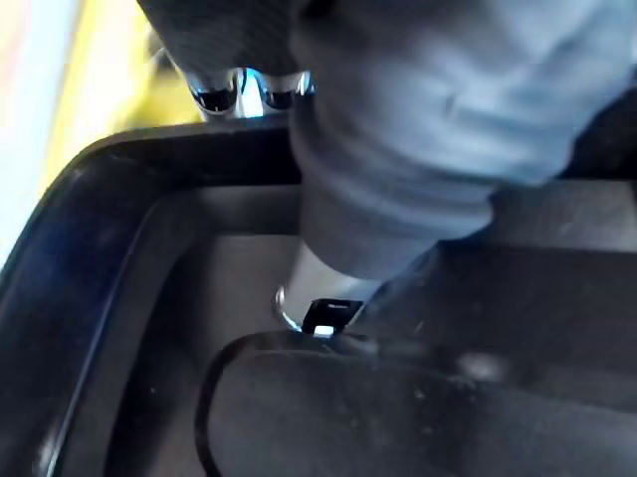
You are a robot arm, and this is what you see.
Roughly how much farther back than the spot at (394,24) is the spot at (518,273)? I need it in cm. 4.4 cm.
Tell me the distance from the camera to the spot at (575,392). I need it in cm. 6.6 cm.
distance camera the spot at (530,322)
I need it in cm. 7.3 cm.
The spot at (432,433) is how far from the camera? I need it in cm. 7.0 cm.
